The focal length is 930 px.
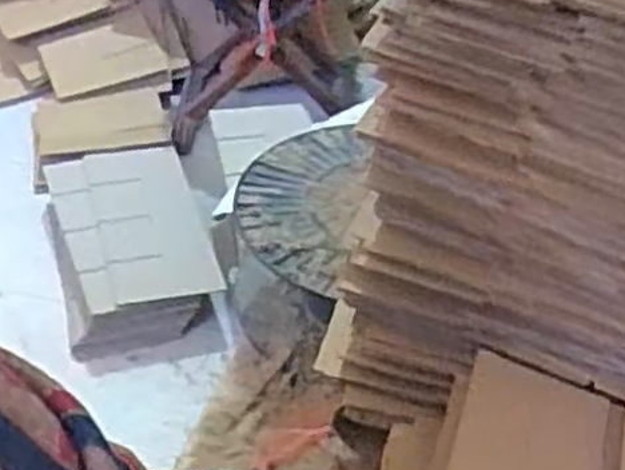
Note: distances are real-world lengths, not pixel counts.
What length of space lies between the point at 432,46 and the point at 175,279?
723 millimetres

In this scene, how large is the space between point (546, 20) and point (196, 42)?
1199 millimetres

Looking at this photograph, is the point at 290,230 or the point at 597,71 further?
the point at 290,230

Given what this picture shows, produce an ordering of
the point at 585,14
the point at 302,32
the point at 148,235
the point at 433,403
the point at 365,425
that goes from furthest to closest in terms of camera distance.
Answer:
1. the point at 302,32
2. the point at 148,235
3. the point at 365,425
4. the point at 433,403
5. the point at 585,14

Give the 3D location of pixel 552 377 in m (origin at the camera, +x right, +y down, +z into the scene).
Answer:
(0.134, 0.080, 0.521)

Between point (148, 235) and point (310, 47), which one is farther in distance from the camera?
point (310, 47)

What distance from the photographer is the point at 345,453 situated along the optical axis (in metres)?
0.651

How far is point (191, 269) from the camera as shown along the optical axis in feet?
3.706

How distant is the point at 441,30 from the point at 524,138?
0.223ft

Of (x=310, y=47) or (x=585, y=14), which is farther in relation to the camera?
(x=310, y=47)

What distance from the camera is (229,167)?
122.7cm

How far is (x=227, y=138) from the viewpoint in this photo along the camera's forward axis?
1.215 meters

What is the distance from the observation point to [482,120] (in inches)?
18.16

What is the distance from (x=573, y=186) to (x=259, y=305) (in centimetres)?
40.4

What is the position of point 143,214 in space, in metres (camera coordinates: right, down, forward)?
(-0.223, -0.027, 1.228)

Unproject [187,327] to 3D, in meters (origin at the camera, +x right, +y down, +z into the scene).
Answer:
(-0.153, 0.114, 1.136)

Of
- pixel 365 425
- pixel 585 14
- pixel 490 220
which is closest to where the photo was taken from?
pixel 585 14

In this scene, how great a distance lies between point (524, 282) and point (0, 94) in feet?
4.188

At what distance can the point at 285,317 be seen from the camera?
31.60 inches

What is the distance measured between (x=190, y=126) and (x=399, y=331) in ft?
3.399

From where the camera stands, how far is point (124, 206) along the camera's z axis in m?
1.252

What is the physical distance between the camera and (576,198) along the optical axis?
1.539 ft

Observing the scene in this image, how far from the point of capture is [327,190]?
0.784 meters
